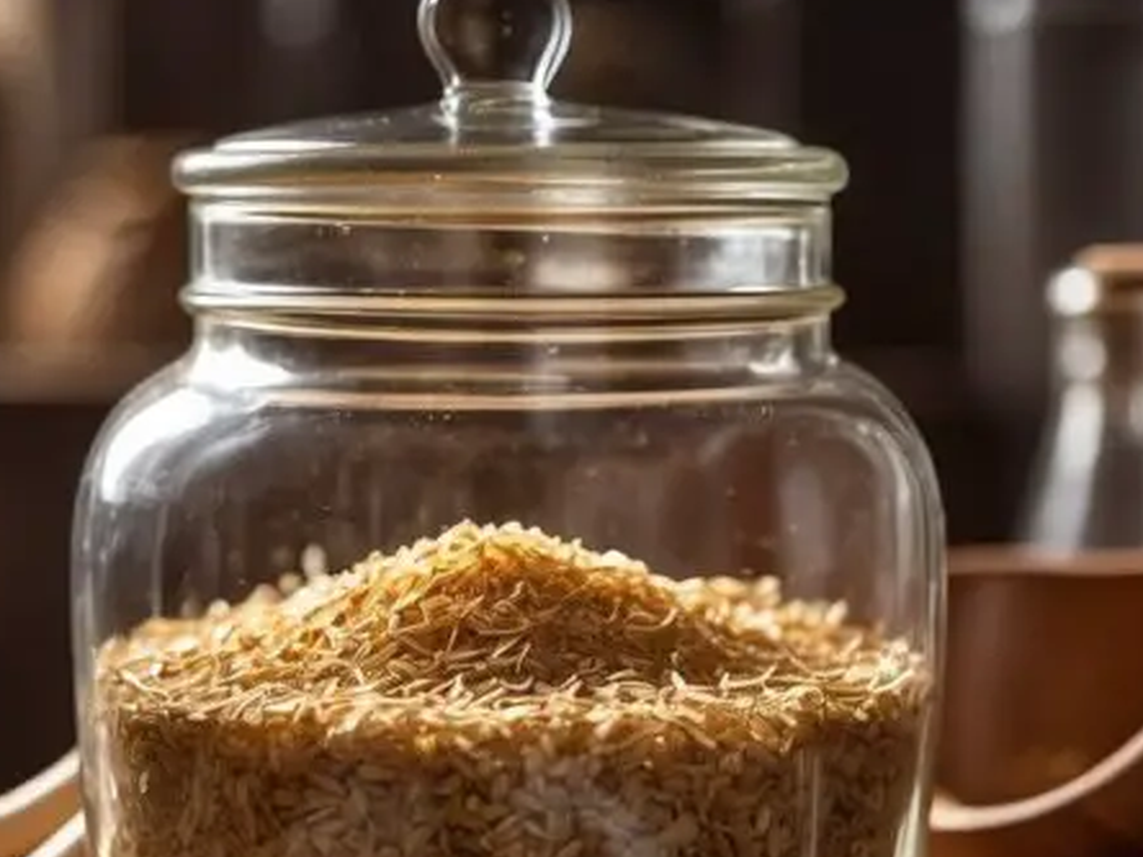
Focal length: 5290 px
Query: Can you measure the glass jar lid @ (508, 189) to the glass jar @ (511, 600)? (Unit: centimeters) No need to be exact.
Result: 8
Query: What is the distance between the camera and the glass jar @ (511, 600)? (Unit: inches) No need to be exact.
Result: 39
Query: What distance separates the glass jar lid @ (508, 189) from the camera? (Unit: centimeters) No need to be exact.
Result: 98
